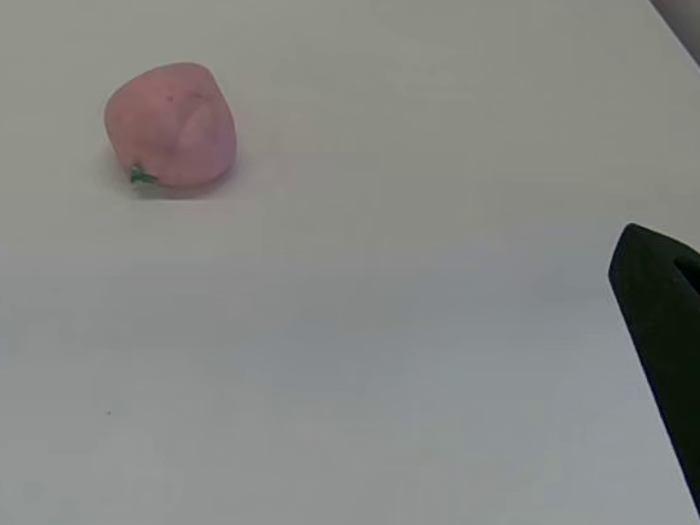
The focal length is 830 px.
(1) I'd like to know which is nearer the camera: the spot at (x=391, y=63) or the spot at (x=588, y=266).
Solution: the spot at (x=588, y=266)
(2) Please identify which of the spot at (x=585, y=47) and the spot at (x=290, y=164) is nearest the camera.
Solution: the spot at (x=290, y=164)
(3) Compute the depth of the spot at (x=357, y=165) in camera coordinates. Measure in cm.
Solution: 42.0 centimetres
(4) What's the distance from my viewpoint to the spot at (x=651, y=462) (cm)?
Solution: 30.6 centimetres
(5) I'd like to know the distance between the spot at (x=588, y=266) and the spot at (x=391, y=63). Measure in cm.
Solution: 18.1 centimetres
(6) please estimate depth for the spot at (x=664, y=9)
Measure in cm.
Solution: 60.8 centimetres
